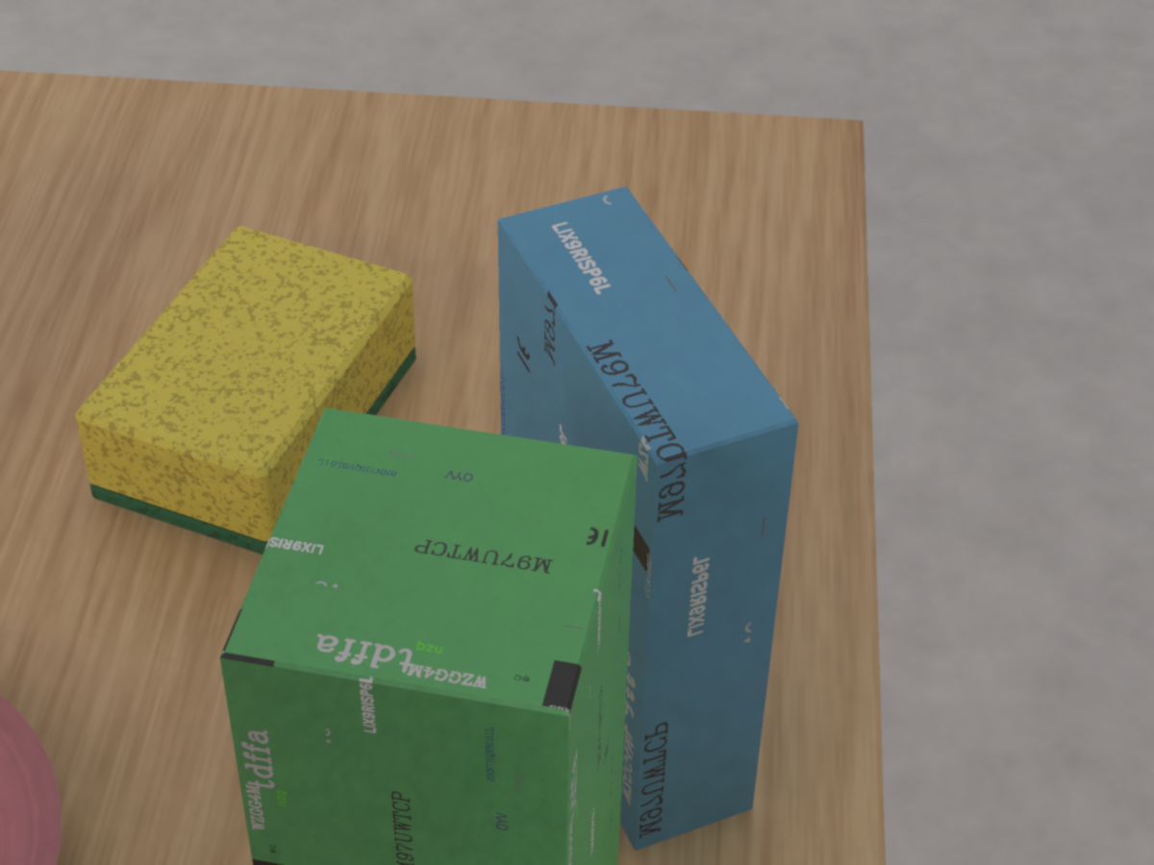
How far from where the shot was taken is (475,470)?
1.475ft

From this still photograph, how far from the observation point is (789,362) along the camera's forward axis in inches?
29.61

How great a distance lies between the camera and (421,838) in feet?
1.450

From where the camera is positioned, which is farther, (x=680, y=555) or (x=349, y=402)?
(x=349, y=402)

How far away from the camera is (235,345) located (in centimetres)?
69.6

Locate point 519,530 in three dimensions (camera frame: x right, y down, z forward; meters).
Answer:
(-0.012, 0.020, 0.437)

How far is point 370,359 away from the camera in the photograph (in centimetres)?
70.9

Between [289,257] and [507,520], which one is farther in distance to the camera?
[289,257]

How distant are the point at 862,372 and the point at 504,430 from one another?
0.186 metres

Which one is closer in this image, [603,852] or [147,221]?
[603,852]

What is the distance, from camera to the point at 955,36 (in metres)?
2.287

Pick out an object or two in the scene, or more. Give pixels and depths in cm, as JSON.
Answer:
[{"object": "box", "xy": [701, 485], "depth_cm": 50.6}]

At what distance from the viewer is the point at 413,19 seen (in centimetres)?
229.5

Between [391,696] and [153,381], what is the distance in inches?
11.76

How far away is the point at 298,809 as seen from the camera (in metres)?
0.444

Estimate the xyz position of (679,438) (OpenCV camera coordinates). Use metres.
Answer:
(0.024, 0.001, 0.499)

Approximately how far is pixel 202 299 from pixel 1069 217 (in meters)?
1.489

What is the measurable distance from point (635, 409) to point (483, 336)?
0.851 feet
